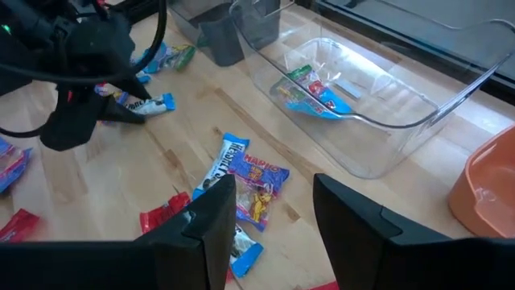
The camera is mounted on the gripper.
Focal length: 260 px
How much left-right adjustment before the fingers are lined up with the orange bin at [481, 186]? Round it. Right: 8 in.
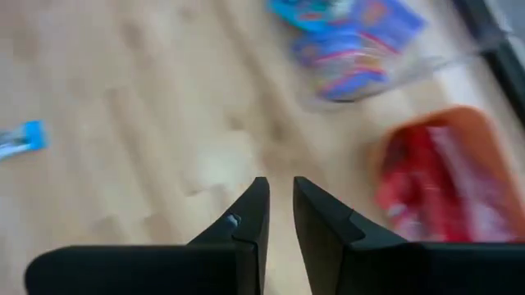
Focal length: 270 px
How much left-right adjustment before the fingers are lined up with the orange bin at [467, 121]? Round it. Right: 7 in.
